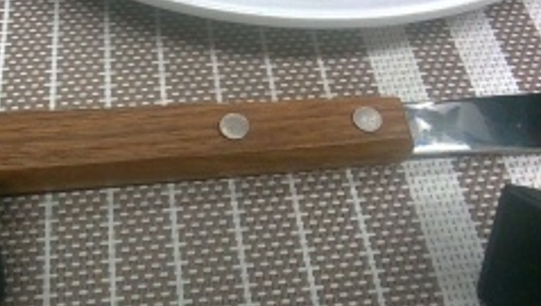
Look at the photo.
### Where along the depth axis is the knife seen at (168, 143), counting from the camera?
9.3 centimetres

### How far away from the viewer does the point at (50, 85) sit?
10.9 centimetres

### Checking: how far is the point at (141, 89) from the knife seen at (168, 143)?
2.5 centimetres

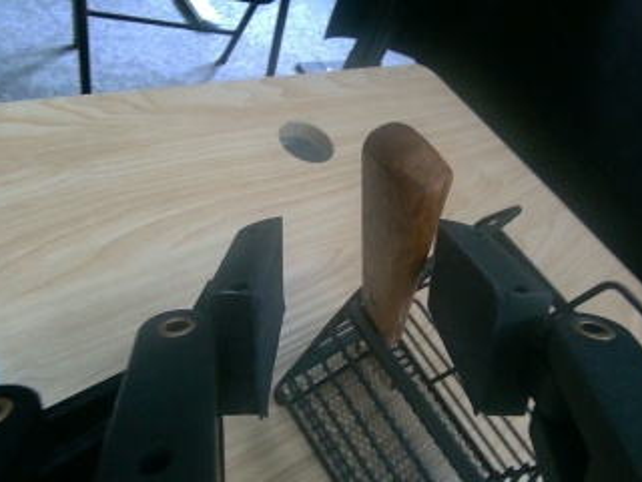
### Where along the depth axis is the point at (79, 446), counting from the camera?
6.1 centimetres

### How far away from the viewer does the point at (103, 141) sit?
29.6 centimetres

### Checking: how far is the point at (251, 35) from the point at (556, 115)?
102.2 centimetres

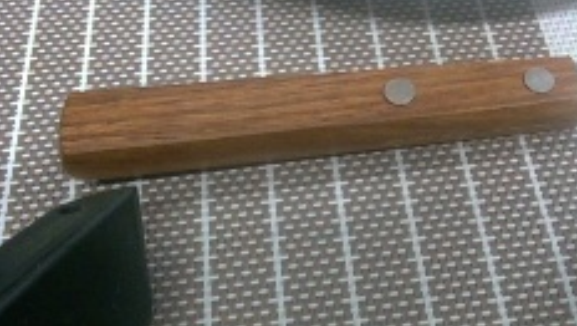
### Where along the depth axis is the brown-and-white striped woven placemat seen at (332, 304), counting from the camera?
9.3 centimetres

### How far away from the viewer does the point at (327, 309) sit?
9.3 centimetres

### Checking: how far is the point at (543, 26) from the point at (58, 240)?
10.6 centimetres

